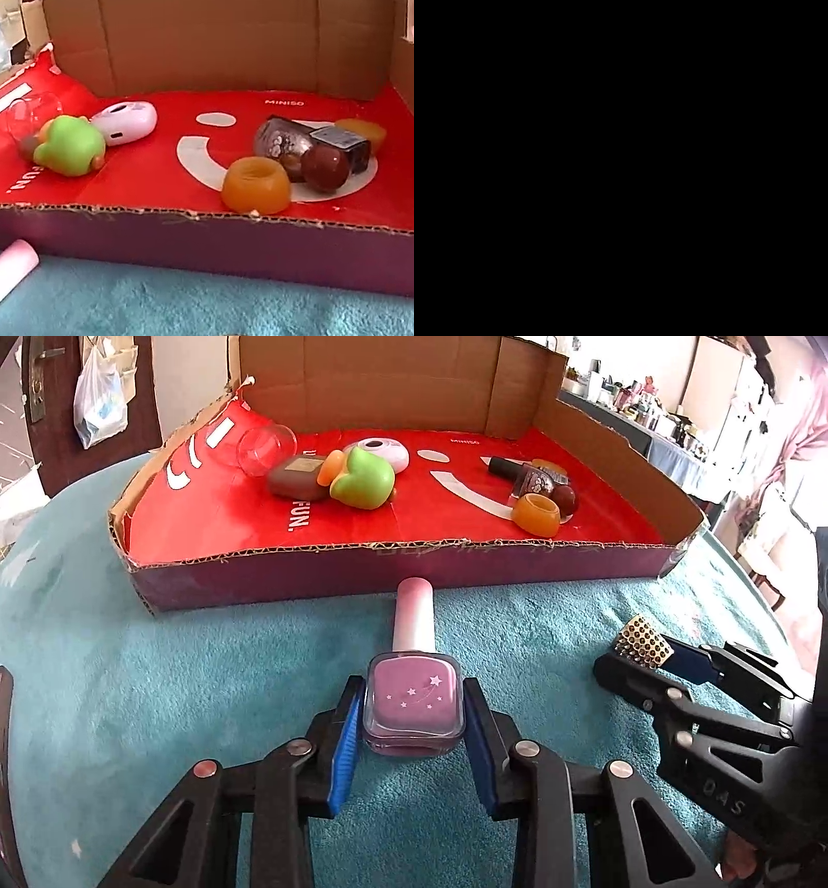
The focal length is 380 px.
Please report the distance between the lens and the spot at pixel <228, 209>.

199 mm

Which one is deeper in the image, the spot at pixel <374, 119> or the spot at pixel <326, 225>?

the spot at pixel <374, 119>

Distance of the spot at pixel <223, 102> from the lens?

355 mm

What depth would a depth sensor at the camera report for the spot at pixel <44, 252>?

177 mm

